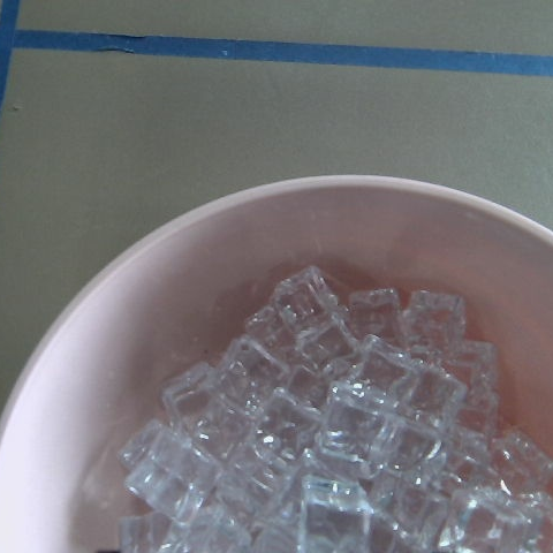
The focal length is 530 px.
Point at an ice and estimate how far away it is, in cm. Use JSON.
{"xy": [522, 467], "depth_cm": 19.3}
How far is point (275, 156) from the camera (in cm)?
25.6
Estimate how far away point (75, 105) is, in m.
0.265
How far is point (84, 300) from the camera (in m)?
0.154
